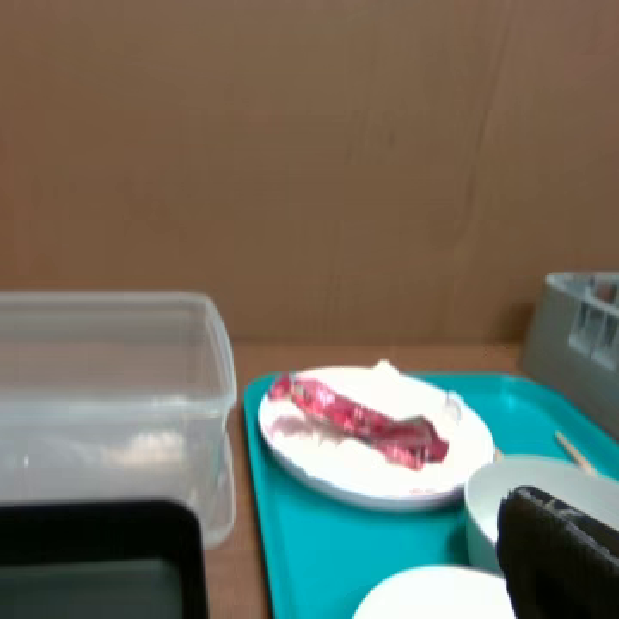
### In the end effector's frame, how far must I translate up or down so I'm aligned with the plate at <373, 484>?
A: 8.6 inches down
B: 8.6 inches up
A: 8.6 inches down

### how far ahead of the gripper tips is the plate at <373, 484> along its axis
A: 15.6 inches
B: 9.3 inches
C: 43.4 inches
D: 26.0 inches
B: 9.3 inches

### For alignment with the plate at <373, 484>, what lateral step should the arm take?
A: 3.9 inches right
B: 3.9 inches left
A: 3.9 inches right

